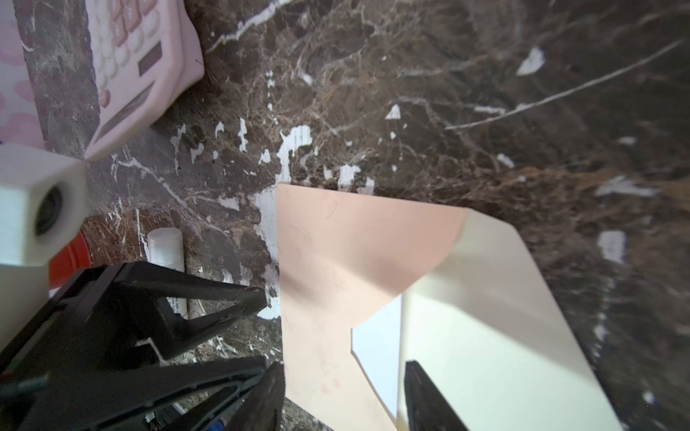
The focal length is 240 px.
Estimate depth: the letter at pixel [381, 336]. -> The letter at pixel [381, 336] sits about 137 millimeters away.
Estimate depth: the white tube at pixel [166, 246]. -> The white tube at pixel [166, 246] sits about 209 millimeters away.
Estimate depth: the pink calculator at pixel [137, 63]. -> The pink calculator at pixel [137, 63] sits about 162 millimeters away.
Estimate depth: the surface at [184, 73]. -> The surface at [184, 73] sits about 151 millimeters away.
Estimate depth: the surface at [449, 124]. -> The surface at [449, 124] sits about 104 millimeters away.
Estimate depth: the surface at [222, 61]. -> The surface at [222, 61] sits about 159 millimeters away.
